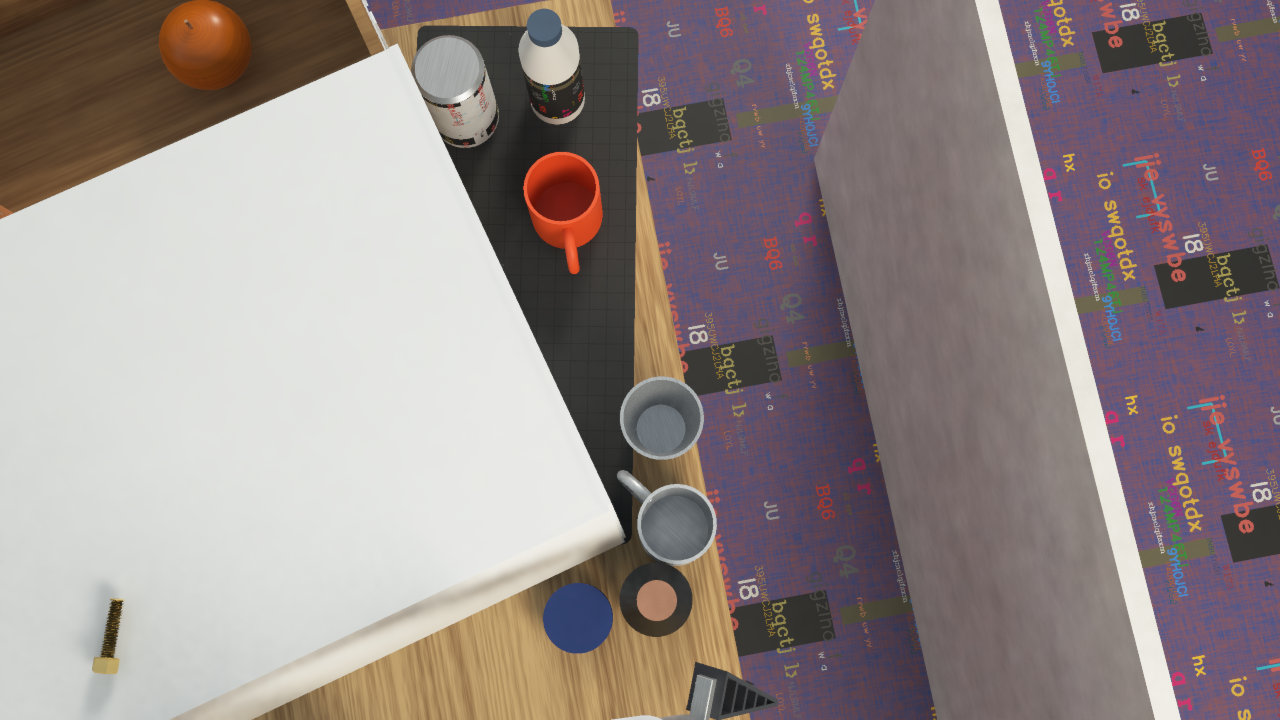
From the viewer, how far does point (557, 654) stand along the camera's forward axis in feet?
3.802

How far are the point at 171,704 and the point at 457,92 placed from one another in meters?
0.617

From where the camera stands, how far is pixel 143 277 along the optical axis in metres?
0.739

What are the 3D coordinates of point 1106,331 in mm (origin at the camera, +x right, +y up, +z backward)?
(712, 44, -1926)

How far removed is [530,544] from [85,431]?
264 mm

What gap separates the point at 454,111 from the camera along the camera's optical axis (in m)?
1.148

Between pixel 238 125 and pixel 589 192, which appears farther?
pixel 589 192

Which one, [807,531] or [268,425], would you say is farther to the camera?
[807,531]

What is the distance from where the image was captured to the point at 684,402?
115.6cm

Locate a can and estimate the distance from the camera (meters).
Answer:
(456, 90), 1.128 meters

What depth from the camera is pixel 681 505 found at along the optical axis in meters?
1.179

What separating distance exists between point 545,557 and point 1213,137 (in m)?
1.563

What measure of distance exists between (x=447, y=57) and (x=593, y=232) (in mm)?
213

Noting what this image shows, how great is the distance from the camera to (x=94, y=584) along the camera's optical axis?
0.707m

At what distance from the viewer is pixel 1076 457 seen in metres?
1.069

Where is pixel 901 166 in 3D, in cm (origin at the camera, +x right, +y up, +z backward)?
(30.3, 22.4, -146.2)

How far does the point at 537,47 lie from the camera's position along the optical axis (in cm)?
110.9

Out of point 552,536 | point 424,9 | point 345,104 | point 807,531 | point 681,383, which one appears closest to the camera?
point 552,536

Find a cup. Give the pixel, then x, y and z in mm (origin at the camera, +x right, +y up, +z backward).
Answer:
[661,418], at (20, -55, -1193)
